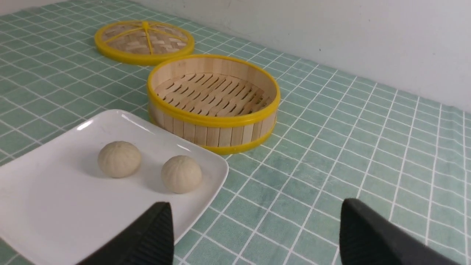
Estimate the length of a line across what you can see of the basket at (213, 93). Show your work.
Physical size ≈ 22.7 cm
Opposite edges: (149, 74), (274, 125)
Apparent size = √((274 − 149)² + (125 − 74)²) = 135 px
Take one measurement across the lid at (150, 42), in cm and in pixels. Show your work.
Physical size ≈ 22.4 cm
Opposite edges: (95, 40), (194, 45)
Apparent size = √((194 − 95)² + (45 − 40)²) = 99 px
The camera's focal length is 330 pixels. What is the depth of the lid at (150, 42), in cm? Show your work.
Depth = focal length × physical size ÷ apparent size = 330 × 22.4 ÷ 99 = 74.7 cm
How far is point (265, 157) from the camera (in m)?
0.534
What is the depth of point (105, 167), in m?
0.436
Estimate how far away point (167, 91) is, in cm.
60.7
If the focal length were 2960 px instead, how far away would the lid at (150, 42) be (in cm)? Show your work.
Depth = focal length × physical size ÷ apparent size = 2960 × 22.4 ÷ 99 = 669.7 cm
